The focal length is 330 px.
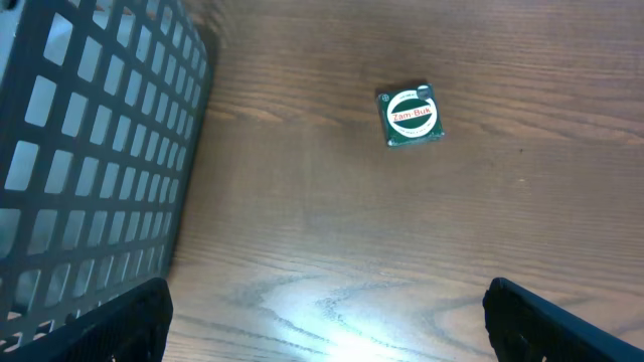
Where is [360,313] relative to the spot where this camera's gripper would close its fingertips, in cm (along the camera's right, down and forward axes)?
(4.2, 11.8, 28.1)

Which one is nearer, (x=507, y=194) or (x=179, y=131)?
(x=179, y=131)

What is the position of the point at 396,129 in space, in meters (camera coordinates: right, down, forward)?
(0.082, -0.060, 0.373)

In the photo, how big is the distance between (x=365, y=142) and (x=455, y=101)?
0.120 meters

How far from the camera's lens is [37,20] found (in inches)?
6.26

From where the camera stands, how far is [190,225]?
1.321 ft

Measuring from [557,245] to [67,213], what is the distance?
1.513 feet

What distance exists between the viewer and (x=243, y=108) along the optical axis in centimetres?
41.6

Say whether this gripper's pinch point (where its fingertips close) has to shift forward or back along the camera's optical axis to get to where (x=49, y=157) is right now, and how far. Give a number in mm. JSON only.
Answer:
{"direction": "forward", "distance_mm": 85}

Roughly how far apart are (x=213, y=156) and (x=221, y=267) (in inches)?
5.44

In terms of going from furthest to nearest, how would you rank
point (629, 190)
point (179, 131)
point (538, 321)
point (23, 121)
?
point (629, 190), point (179, 131), point (23, 121), point (538, 321)

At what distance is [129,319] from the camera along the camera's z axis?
0.080 metres

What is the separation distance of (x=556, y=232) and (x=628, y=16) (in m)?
0.280

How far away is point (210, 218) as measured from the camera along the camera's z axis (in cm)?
40.2

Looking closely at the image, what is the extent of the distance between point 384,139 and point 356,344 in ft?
0.794

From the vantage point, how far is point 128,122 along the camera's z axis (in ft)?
0.818

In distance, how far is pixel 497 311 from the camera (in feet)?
0.280

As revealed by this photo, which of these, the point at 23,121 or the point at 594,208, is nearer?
the point at 23,121

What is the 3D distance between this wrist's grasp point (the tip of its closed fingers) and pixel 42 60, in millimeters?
186

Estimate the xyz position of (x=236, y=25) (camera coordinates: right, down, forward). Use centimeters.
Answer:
(-11.7, -20.7, 43.1)

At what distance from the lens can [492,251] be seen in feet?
1.225

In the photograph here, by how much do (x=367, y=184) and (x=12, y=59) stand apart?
31.8cm

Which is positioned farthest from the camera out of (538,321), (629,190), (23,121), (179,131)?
(629,190)

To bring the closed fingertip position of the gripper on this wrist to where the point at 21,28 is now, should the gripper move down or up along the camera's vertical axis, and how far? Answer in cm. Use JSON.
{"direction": "up", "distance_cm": 10.5}

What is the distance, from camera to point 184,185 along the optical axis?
0.387m

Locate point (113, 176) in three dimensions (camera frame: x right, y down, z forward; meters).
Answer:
(-0.159, -0.004, 0.243)

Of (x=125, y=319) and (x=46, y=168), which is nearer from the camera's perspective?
(x=125, y=319)
